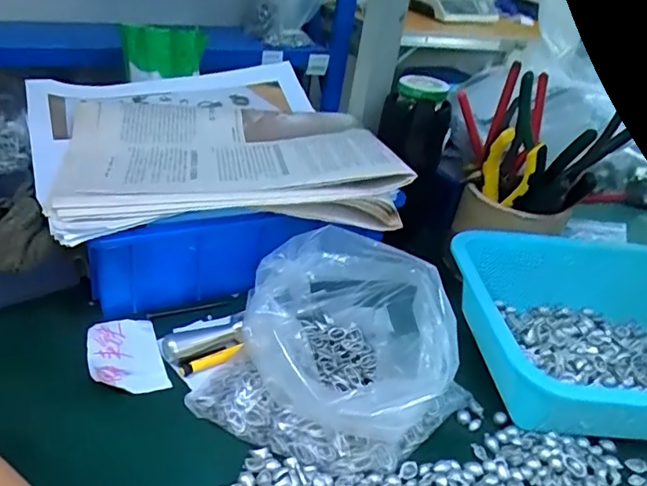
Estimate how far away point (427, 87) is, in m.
0.504
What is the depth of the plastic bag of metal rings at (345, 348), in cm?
36.6
